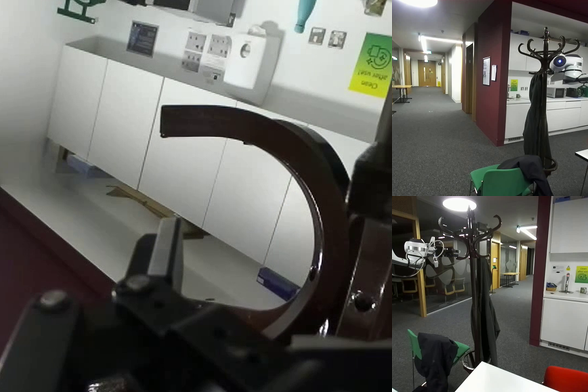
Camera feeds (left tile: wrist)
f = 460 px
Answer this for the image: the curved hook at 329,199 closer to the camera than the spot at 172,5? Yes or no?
yes
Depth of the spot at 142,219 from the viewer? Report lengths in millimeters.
Looks like 3161 mm.
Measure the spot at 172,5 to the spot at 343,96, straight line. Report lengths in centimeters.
About 108.1 cm apart.
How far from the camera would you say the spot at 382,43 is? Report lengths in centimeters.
Somewhere near 215.4 cm.
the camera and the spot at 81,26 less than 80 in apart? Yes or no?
no
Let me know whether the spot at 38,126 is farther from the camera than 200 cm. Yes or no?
yes
